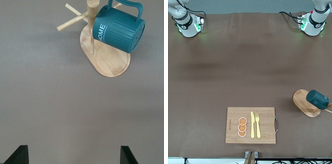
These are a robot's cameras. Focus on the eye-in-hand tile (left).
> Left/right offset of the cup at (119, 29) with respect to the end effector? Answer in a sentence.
To be in line with the cup at (119, 29), the fingertips should slide 8.7 cm right.
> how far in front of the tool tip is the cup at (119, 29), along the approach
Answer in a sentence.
The fingertips would draw level with the cup at (119, 29) after a forward move of 18.9 cm.
